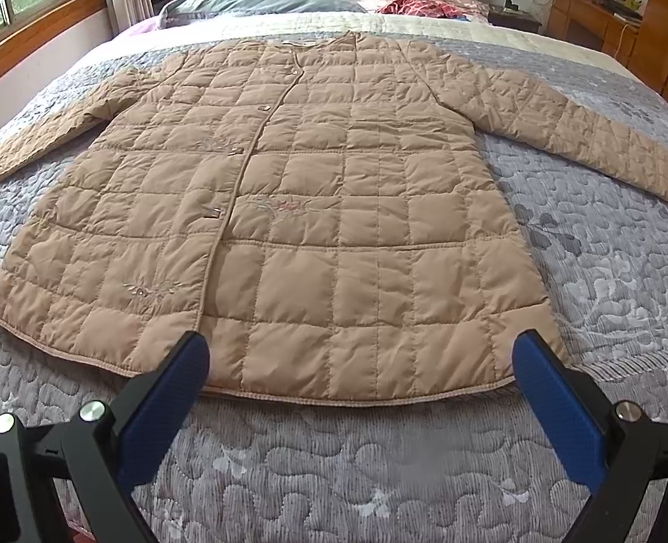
depth check: pixel (635, 10) vs pixel (647, 234), which is farther
pixel (635, 10)
Which one is less deep in the scene, pixel (342, 72) or pixel (195, 210)?
pixel (195, 210)
Range to pixel (365, 369) (cm)?
21.6 cm
How far does pixel (146, 29) lie from the point of view of this shot (cm)?
94.6 cm
What's the distance from my viewpoint to pixel (86, 157) (cm)?
34.3 cm
Could you tell me how far apart pixel (195, 210) and pixel (146, 29) really are (cm)?
114.1 cm
